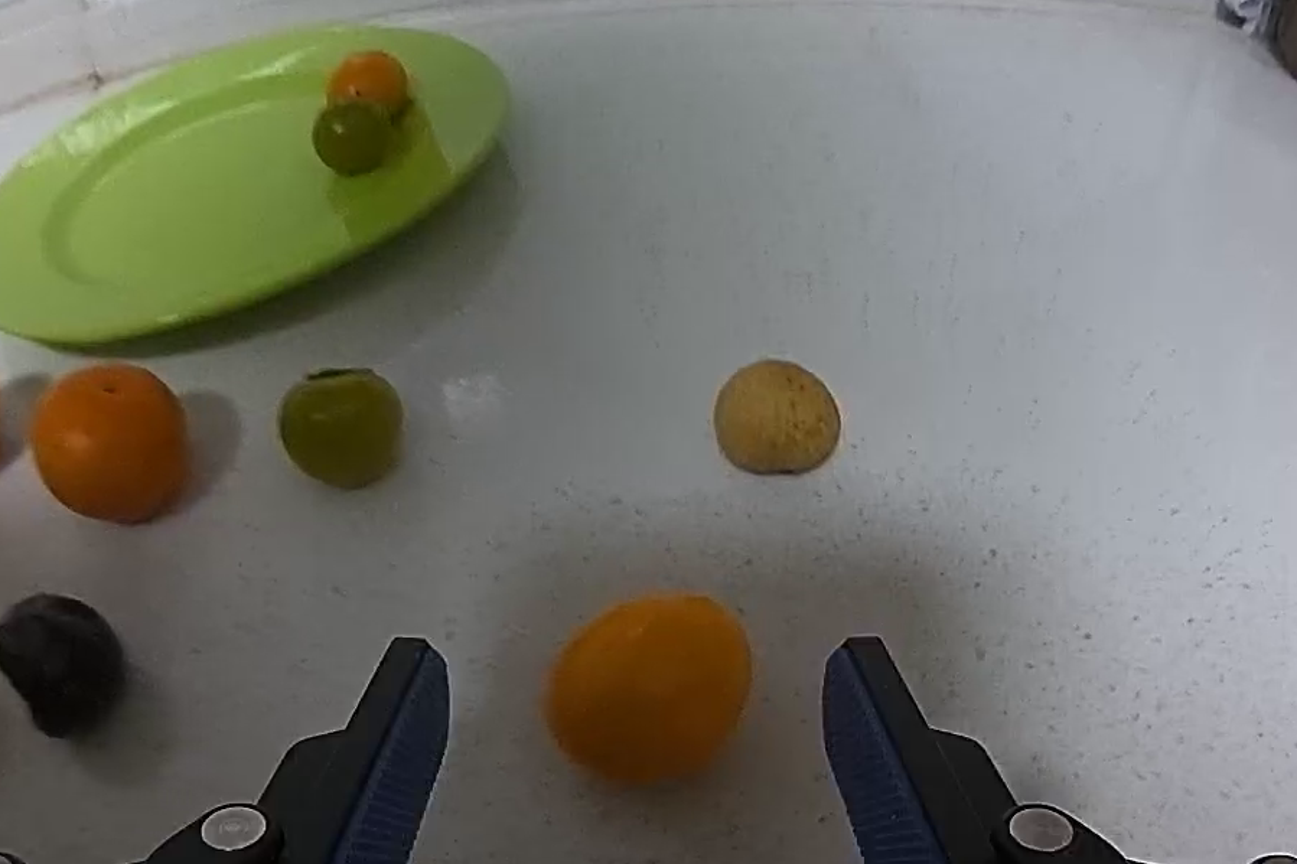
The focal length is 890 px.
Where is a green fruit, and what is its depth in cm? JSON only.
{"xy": [336, 419], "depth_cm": 18.9}
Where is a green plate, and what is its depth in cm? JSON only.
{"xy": [185, 196], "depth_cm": 29.6}
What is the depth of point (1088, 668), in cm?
16.2
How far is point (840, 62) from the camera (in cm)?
36.7
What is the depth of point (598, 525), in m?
0.193
